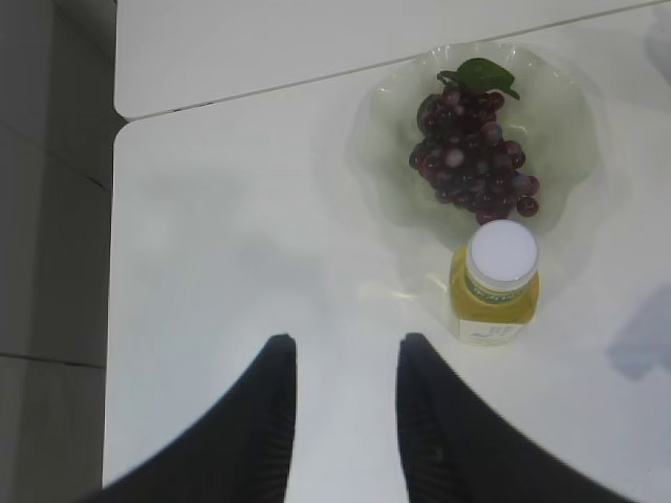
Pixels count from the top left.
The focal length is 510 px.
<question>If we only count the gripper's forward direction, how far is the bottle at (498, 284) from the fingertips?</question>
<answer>Approx. 172 millimeters.</answer>
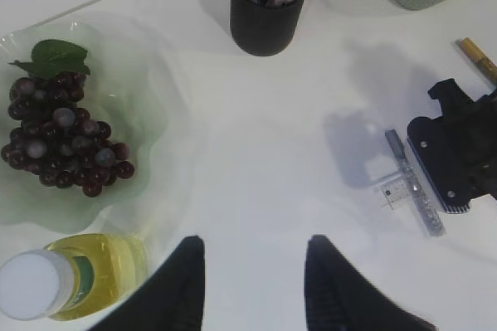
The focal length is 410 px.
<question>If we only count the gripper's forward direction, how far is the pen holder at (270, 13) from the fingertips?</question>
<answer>Approx. 334 millimeters.</answer>
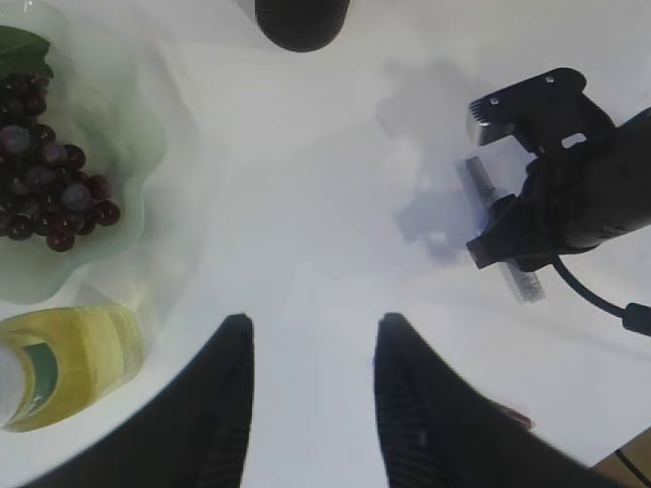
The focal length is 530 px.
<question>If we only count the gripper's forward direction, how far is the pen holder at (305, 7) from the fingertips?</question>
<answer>Approx. 326 millimeters.</answer>
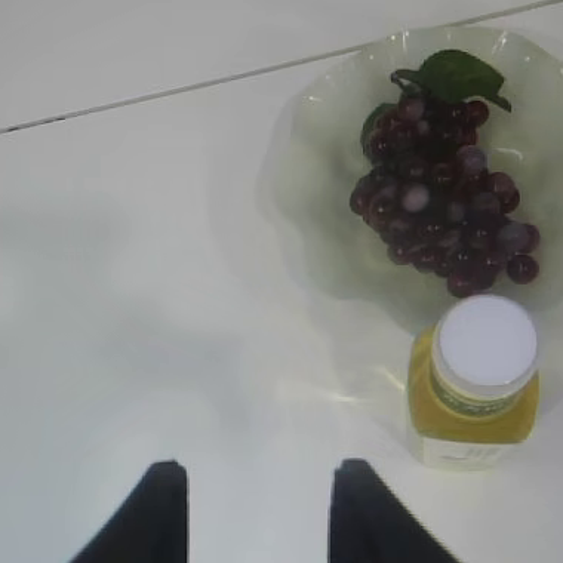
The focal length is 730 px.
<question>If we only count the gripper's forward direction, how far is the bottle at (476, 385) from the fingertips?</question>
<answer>Approx. 159 millimeters.</answer>
